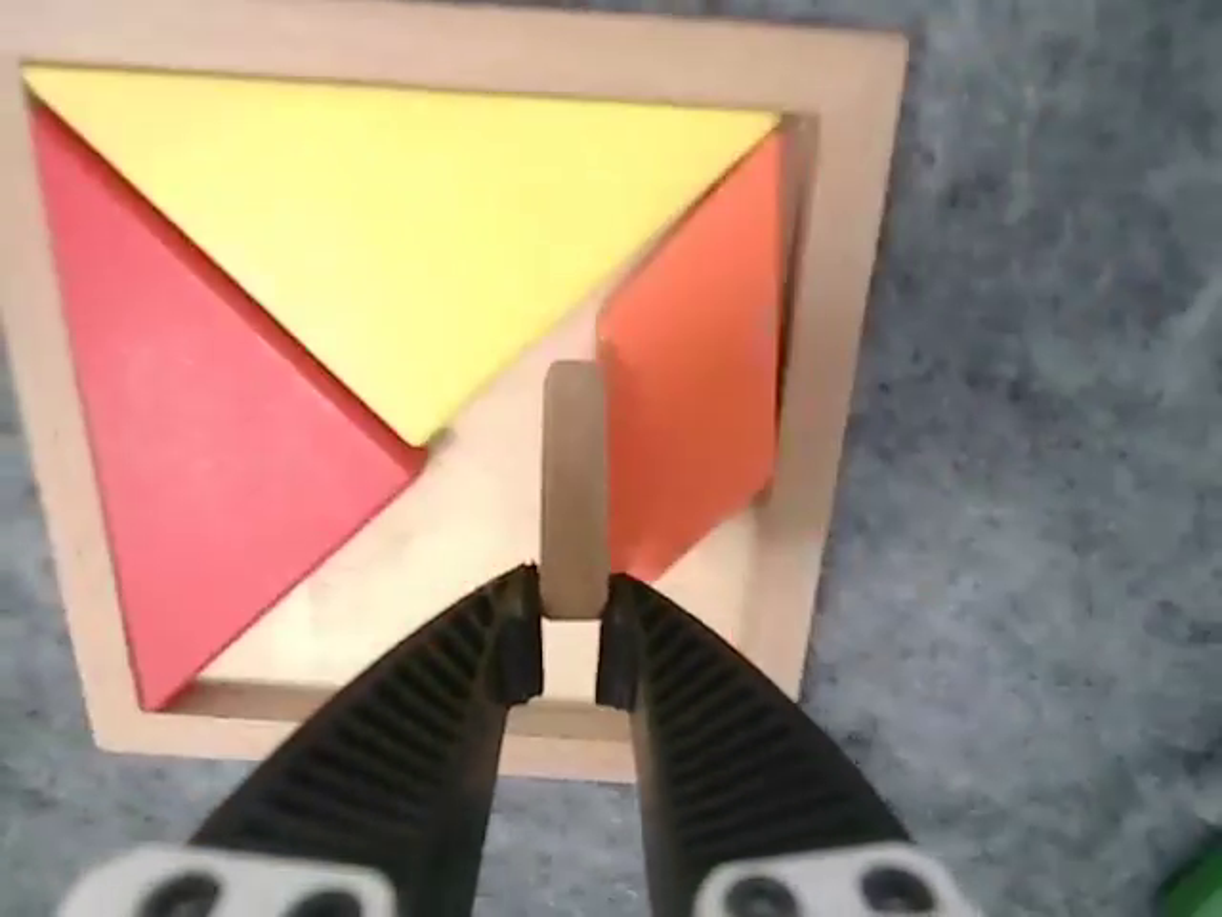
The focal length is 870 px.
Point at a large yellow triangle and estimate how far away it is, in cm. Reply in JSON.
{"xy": [400, 209], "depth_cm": 11.9}
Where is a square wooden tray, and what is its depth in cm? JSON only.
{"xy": [841, 289], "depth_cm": 12.1}
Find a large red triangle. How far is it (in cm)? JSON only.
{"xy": [193, 421], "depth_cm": 13.1}
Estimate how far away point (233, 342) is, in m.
0.13
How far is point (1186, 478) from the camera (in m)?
0.14
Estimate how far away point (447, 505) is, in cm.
14.2
